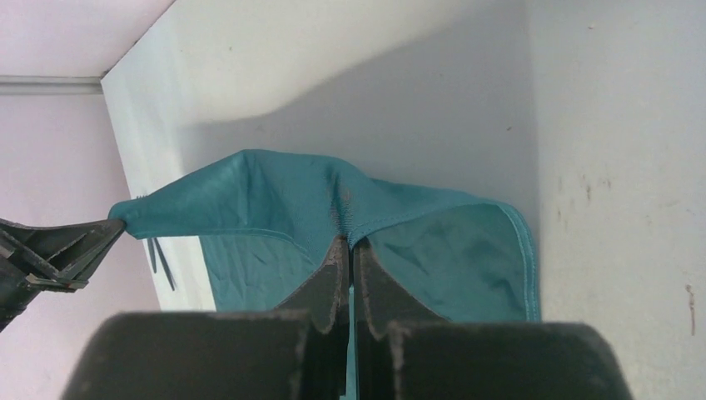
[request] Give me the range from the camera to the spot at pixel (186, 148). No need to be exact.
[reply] 52 centimeters.
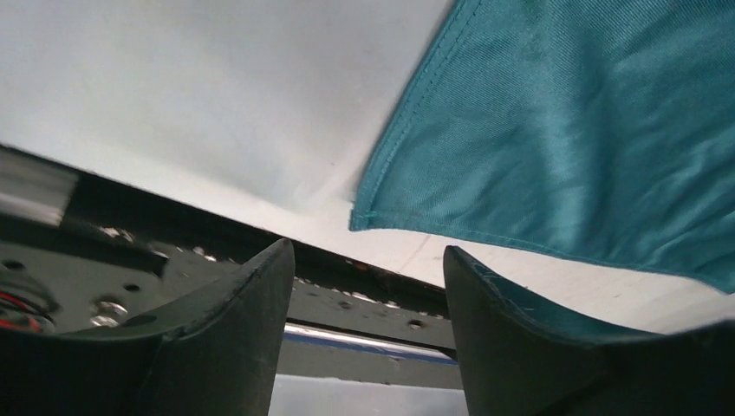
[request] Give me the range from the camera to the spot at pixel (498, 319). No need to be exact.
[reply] 9 centimeters.
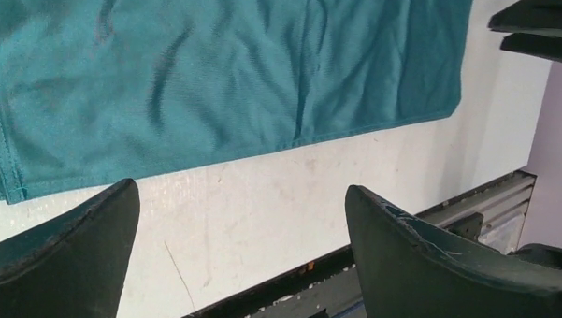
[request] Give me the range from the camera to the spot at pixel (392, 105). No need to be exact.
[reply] 43 centimeters.
